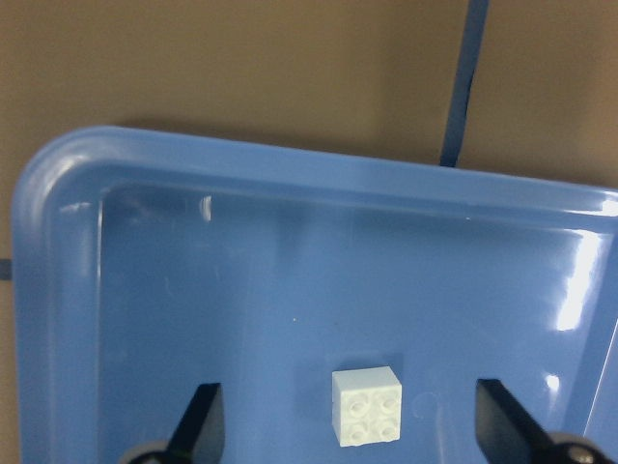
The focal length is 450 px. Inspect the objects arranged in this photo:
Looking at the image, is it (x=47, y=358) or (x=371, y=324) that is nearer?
(x=47, y=358)

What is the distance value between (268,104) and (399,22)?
0.232 ft

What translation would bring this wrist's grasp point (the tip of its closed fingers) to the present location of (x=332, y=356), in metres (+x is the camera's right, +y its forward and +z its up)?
(-0.001, 0.077, -0.007)

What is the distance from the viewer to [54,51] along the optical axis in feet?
0.601

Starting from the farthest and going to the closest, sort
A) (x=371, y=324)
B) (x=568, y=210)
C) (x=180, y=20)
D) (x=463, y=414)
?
(x=463, y=414)
(x=371, y=324)
(x=568, y=210)
(x=180, y=20)

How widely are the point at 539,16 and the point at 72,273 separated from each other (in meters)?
0.244

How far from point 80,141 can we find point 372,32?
0.435 ft

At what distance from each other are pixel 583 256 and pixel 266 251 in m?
0.179

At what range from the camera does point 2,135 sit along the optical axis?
0.187m

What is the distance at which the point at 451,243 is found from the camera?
0.770 feet

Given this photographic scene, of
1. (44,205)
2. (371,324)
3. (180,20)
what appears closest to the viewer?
(44,205)

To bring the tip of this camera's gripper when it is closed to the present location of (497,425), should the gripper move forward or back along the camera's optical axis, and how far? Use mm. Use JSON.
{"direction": "back", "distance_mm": 31}

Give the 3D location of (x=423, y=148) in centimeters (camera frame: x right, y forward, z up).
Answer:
(5.5, 22.1, 4.2)

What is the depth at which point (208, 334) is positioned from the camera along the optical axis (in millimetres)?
222

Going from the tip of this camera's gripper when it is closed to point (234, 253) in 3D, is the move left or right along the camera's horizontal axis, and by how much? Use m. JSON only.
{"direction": "left", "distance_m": 0.050}

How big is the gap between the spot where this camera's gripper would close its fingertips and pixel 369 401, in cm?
7.0

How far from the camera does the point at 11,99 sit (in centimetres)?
18.4

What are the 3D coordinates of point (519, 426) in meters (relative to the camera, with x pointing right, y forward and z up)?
(0.054, 0.116, -0.050)

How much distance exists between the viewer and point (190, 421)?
12.2 centimetres

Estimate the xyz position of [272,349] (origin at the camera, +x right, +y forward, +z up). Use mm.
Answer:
(-20, 230, -59)

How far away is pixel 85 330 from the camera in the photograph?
0.657 feet

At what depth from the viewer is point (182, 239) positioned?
0.209m

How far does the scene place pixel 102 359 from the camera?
214 millimetres

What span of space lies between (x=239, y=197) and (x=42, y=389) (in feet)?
0.374

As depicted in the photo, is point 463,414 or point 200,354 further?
point 463,414

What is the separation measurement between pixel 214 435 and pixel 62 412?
0.096 metres
